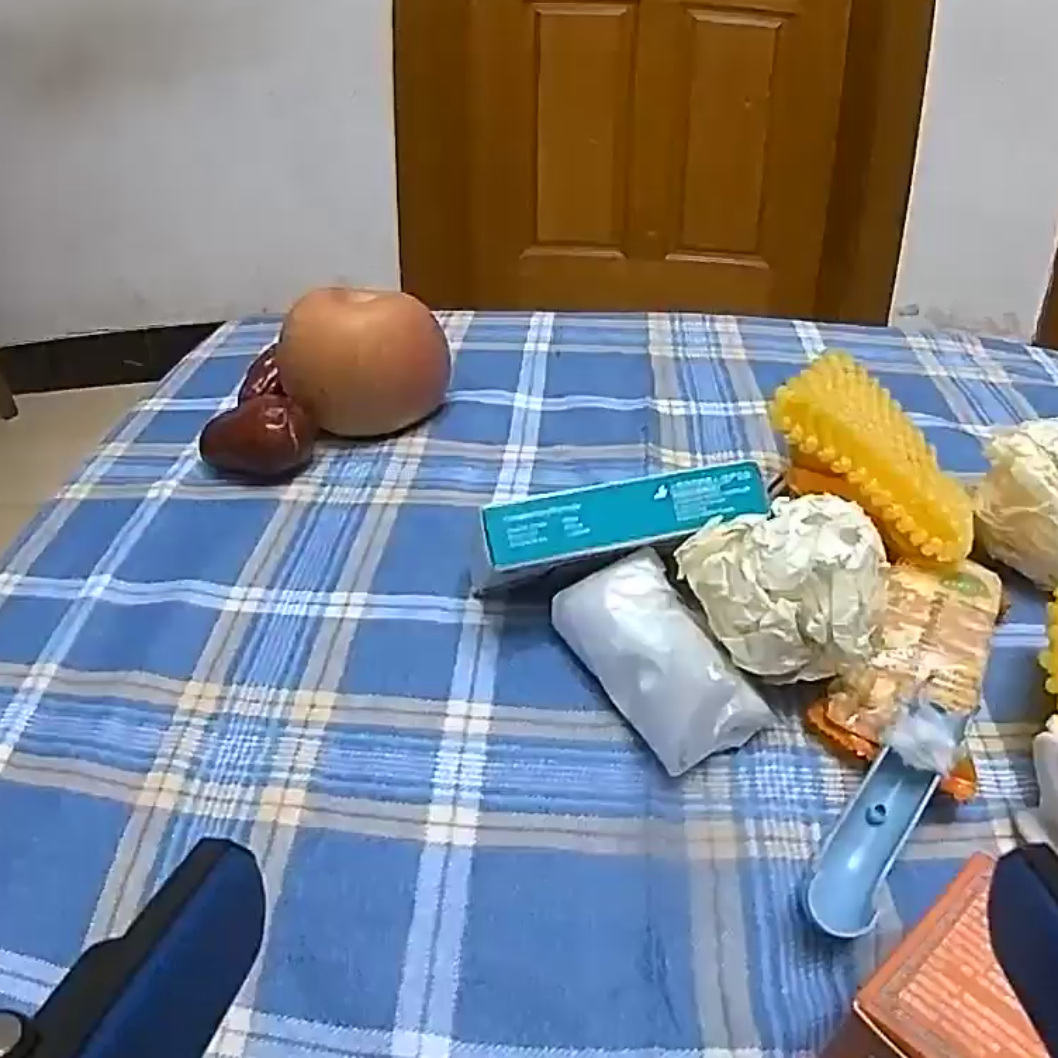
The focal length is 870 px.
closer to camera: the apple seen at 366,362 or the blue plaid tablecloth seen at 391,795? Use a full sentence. Depth-wise, of the apple seen at 366,362 and the blue plaid tablecloth seen at 391,795, the nearer is the blue plaid tablecloth.
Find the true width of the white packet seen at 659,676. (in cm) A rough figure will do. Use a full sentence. The real-world width of the white packet seen at 659,676 is close to 3 centimetres.
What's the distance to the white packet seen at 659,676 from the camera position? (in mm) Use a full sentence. Measured from the camera, the white packet seen at 659,676 is 222 millimetres away.
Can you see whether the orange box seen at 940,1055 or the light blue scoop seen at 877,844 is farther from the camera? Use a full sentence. Of the orange box seen at 940,1055 and the light blue scoop seen at 877,844, the camera is farther from the light blue scoop.
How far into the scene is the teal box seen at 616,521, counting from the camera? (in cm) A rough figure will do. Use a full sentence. The teal box seen at 616,521 is at a depth of 25 centimetres.
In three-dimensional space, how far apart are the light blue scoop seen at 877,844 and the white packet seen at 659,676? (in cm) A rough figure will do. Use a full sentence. A string stretched from the light blue scoop seen at 877,844 to the white packet seen at 659,676 would measure 7 centimetres.
